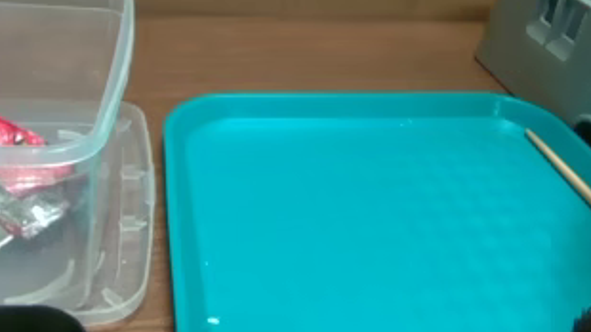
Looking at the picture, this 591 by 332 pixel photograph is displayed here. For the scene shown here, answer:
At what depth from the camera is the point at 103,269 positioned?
0.31 metres

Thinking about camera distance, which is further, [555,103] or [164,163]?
[555,103]

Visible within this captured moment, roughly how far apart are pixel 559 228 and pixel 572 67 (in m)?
0.15

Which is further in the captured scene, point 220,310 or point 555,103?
point 555,103

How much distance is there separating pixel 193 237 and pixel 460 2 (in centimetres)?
44.7

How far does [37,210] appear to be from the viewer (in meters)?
0.25

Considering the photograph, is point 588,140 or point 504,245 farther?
point 588,140

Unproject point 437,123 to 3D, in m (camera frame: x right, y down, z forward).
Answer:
(0.109, -0.034, 0.479)

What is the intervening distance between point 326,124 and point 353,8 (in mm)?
226

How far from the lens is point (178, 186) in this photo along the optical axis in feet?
1.24

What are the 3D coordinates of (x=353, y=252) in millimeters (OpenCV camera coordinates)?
(32, 48, 353)

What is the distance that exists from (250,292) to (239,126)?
0.502ft

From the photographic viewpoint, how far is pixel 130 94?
46.7 cm

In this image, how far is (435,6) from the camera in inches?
25.76

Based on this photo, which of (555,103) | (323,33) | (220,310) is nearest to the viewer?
(220,310)

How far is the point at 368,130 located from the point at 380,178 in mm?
58

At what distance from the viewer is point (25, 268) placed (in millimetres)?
272

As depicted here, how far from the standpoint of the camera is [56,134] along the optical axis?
40.3 cm

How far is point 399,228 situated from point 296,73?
20.0cm

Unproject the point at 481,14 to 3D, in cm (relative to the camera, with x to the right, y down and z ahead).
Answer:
(20.4, -16.7, 67.3)

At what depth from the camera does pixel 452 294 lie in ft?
1.10

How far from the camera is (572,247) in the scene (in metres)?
0.38

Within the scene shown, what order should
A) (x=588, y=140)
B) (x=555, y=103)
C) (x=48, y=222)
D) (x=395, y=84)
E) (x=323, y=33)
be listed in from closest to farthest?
1. (x=48, y=222)
2. (x=588, y=140)
3. (x=555, y=103)
4. (x=395, y=84)
5. (x=323, y=33)
